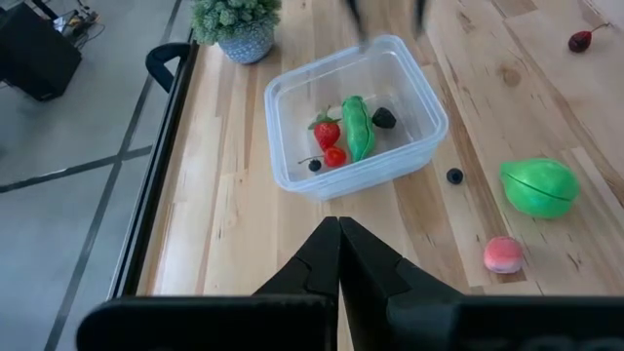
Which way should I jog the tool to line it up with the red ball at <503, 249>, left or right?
Right
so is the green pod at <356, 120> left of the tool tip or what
No
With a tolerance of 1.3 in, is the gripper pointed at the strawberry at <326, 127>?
Yes
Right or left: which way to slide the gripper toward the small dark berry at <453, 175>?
Right
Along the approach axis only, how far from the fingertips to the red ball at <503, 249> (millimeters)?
119 mm
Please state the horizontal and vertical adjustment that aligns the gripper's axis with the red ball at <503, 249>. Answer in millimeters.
140 mm right and 83 mm down
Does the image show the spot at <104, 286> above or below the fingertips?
Below
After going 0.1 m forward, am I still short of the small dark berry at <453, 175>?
Yes
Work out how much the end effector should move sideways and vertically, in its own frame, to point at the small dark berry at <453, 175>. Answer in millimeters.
125 mm right and 47 mm down
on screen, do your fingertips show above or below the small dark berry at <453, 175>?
Below
